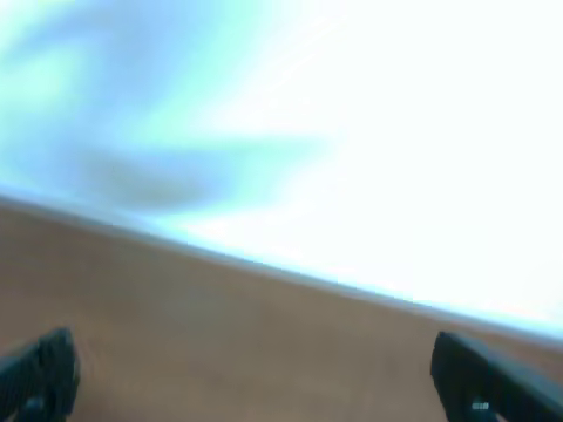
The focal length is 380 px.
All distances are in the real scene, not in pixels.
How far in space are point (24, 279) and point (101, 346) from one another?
0.10 metres

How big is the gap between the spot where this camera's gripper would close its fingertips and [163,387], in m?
0.26

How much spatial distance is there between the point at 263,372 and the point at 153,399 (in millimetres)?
94

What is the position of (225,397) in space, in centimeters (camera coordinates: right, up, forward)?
(-4.7, -15.6, 31.5)

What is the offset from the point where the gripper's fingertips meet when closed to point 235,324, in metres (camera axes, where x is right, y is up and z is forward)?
(-0.037, -0.069, 0.251)

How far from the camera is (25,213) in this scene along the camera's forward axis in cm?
37.9

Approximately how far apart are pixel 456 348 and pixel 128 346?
1.013 ft

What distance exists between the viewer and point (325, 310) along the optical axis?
0.36 meters

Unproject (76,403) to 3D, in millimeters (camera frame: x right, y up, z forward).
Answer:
(-168, -158, 300)

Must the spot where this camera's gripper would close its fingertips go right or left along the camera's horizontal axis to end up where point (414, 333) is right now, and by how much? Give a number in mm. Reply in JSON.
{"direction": "right", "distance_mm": 129}

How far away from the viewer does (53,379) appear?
3.18 inches

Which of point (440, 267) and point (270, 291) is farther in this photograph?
point (270, 291)

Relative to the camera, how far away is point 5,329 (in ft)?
1.06

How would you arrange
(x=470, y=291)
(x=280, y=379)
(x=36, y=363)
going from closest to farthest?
(x=36, y=363), (x=280, y=379), (x=470, y=291)

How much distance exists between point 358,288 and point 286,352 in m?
0.09

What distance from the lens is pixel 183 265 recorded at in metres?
0.37

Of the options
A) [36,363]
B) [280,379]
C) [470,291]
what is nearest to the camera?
[36,363]

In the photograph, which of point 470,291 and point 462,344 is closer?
point 462,344

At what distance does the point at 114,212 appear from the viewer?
36.3 cm

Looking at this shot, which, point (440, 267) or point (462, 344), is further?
point (440, 267)

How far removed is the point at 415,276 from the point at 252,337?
0.16 meters

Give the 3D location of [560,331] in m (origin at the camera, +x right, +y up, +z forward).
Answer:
(0.251, -0.108, 0.356)

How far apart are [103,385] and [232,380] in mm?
108

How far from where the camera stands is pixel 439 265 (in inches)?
13.37

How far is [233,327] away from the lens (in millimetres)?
345

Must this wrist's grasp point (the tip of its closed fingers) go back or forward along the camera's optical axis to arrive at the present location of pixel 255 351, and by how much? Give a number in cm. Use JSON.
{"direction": "forward", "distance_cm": 24.1}

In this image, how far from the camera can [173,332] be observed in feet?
1.10
